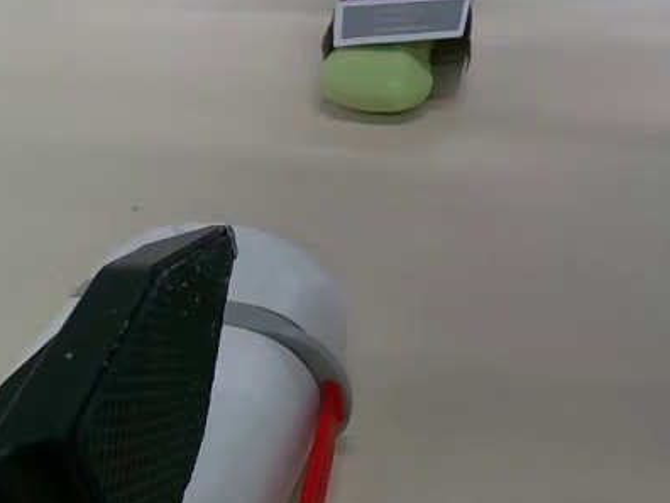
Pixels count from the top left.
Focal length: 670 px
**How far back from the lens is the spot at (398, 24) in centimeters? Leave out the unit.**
28.0

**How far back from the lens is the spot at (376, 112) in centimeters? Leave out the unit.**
28.5

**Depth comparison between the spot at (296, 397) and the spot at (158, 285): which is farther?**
spot at (296, 397)

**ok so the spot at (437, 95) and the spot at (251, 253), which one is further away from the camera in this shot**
spot at (437, 95)

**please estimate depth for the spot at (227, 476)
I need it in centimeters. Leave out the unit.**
12.4

